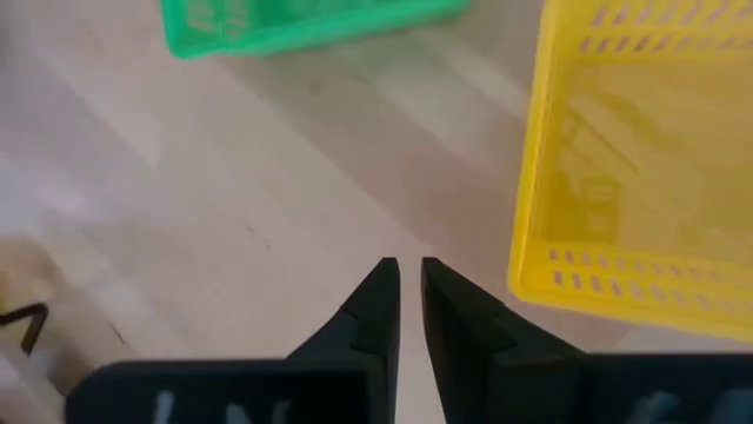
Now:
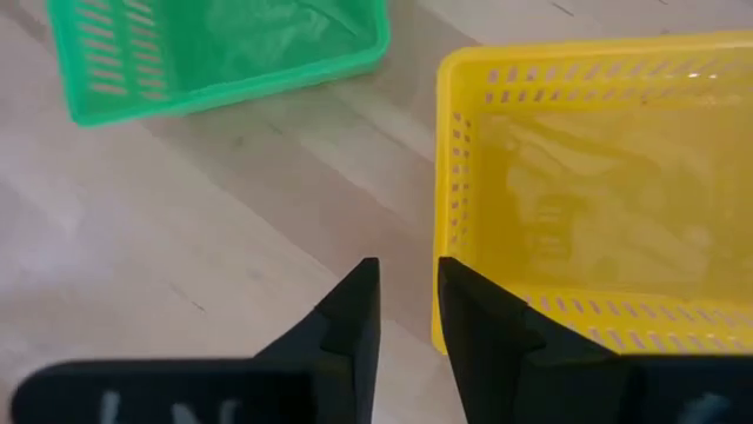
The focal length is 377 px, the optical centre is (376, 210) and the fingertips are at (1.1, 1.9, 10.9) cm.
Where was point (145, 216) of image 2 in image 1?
[222, 153]
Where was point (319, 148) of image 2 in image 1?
[397, 96]
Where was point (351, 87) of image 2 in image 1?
[432, 32]
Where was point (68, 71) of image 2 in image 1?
[169, 5]
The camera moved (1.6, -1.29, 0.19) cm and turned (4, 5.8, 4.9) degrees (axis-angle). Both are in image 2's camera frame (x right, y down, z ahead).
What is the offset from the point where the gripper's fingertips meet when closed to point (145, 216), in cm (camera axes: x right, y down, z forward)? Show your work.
Match in image 1: (222, 153)
Lens distortion: small, but there's too little parallax to triangulate reliably
Depth ~ 22.4 cm
Right of the camera ~ -13.9 cm
Down from the camera ~ 0.4 cm
From the fingertips = (right, down, depth) - fingertips = (-13.9, 0.4, 22.4) - (1.1, 1.9, 10.9) = (-15.0, -1.5, 11.5) cm
Would closing now pinch that exact spot? no
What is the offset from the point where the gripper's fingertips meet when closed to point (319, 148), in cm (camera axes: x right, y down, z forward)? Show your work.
Match in image 1: (397, 96)
Lens distortion: small
Without the rotation = (397, 96) rotated by (-4, -5.8, -4.9) degrees = (350, 124)
Disparity in x = 350 - 319 = 31 px
Pixels from centre = 350 - 376 = -26 px
Depth = (focal length * move right - pixels from centre * move ahead) / disparity = (377 * 1.6 - (-26) * 0.19) / 31 = (603.2 - (-4.94)) / 31 = 608.14 / 31 = 19.6 cm
Right of the camera = (x - centre x) * depth / focal length = (319 - 376) * 19.6 / 377 = -3.0 cm
Down from the camera = (y - centre y) * depth / focal length = (148 - 210) * 19.6 / 377 = -3.2 cm
From the fingertips = (right, down, depth) - fingertips = (-3.0, -3.2, 19.6) - (1.1, 1.9, 10.9) = (-4.1, -5.1, 8.7) cm
Would closing now pinch that exact spot? no
